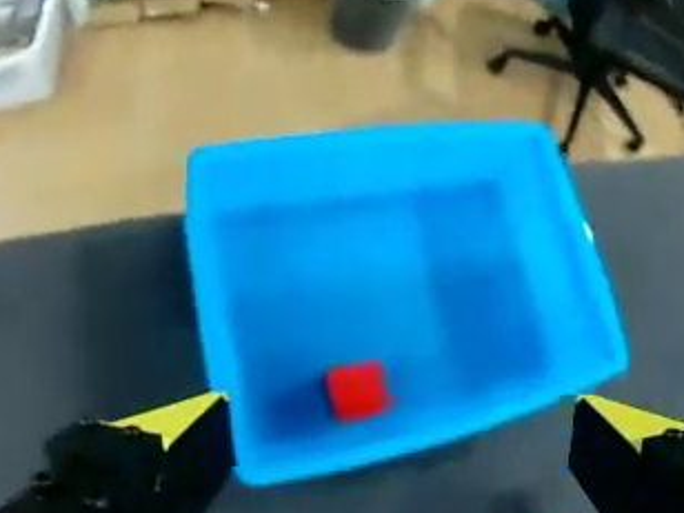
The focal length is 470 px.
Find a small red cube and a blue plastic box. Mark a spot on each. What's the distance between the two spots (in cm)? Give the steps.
Small red cube: pixel (360, 396), depth ≈ 24.4 cm
Blue plastic box: pixel (429, 252), depth ≈ 31.9 cm
Offset across the image ≈ 8.6 cm
Depth offset = 31.9 − 24.4 = 7.5 cm
Total distance = √(offset across the image² + depth offset²) = √(8.6² + 7.5²) = 11.4 cm
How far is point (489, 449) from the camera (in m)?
0.28
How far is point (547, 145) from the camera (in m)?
0.29
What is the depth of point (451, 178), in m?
0.33
